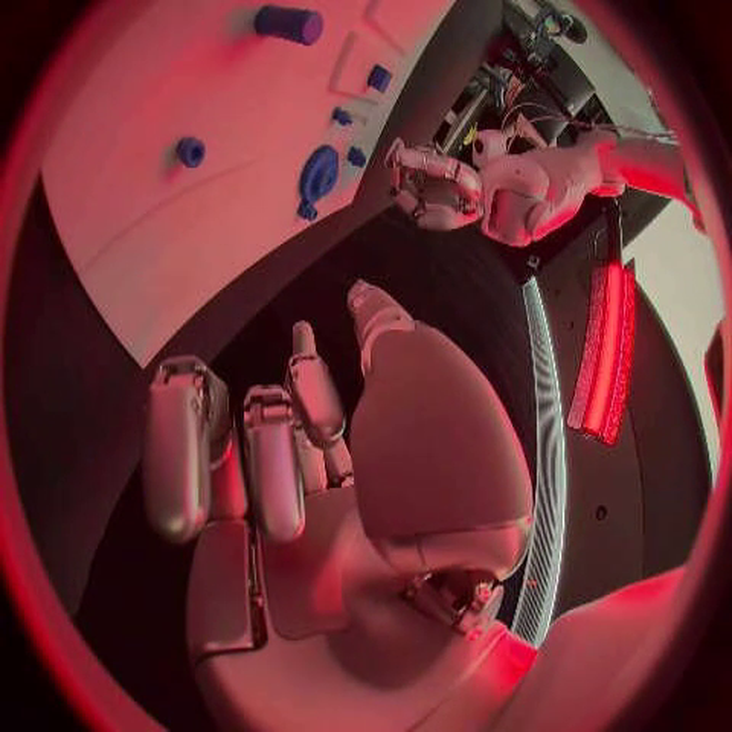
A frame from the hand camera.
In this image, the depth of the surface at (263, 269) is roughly 10 inches.
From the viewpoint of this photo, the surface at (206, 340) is 9 inches away.
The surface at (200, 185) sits 4 inches from the camera.
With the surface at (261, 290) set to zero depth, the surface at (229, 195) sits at -6 inches.
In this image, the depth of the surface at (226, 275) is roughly 7 inches.
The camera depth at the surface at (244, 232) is 7 inches.
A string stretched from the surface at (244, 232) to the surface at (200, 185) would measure 3 inches.
